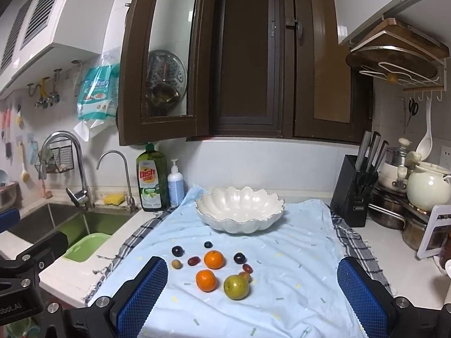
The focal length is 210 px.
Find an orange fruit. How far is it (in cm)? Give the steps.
Pixel: (213, 259)
Endpoints: (208, 251), (220, 268)
Size in the image = √((220 - 208)² + (268 - 251)²) = 21 px
Real size ≈ 4.5 cm
Distance from the camera = focal length × real size / size in the image = 210 × 4.5 / 21 = 45.0 cm
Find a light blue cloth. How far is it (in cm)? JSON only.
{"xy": [295, 323], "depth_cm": 29.3}
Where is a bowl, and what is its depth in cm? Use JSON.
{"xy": [232, 210], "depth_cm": 73.2}
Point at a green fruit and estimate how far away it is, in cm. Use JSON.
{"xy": [235, 285], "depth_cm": 35.2}
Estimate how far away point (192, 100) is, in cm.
65.4
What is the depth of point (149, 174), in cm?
66.6
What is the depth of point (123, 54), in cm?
41.2
